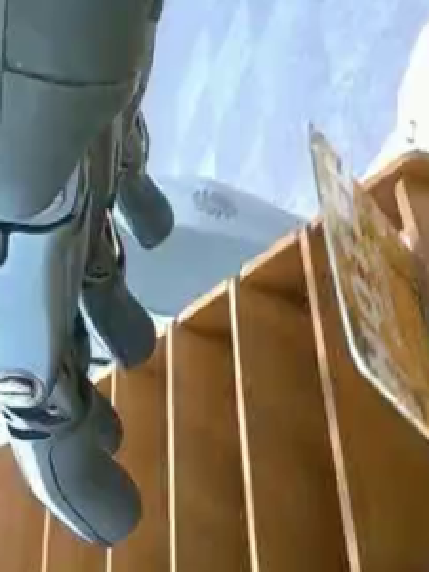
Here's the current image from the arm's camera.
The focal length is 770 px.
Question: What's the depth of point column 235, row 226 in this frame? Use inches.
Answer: 55.8 inches

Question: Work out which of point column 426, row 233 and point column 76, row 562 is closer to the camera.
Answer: Point column 426, row 233

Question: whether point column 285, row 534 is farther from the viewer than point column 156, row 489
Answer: No

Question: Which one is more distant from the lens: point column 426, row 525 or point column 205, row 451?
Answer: Point column 205, row 451

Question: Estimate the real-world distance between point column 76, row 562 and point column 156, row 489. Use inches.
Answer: 1.2 inches

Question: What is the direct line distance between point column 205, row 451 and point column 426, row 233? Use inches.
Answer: 3.2 inches

